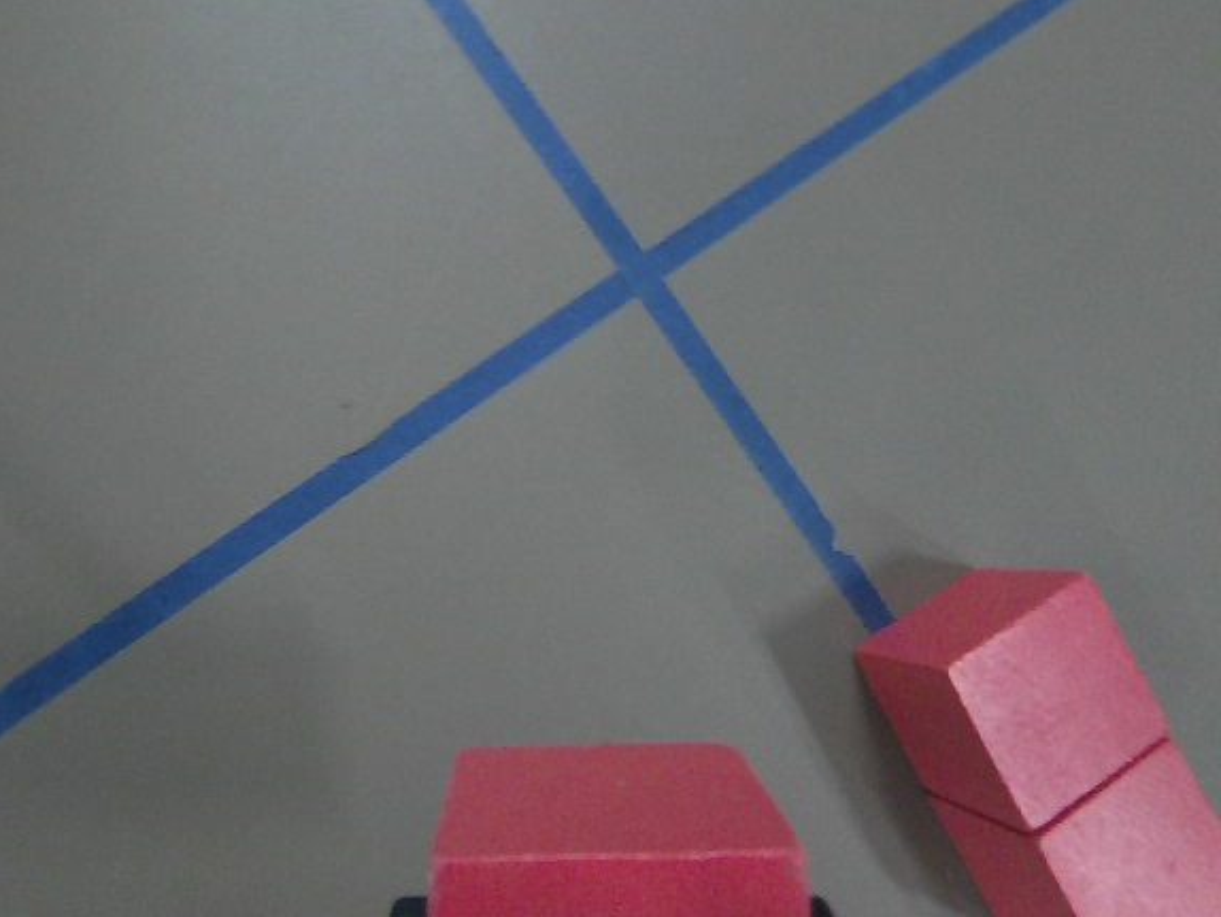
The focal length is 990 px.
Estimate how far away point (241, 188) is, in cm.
28.0
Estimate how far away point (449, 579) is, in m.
0.280
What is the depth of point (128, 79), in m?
0.278
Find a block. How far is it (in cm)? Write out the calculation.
Pixel: (613, 830)
Edge pixels: (439, 830), (792, 830)
Span in pixels = 792 − 439 = 353 px
Real span ≈ 4.7 cm
Depth = focal length × real span / span in pixels = 990 × 4.7 / 353 = 13.2 cm
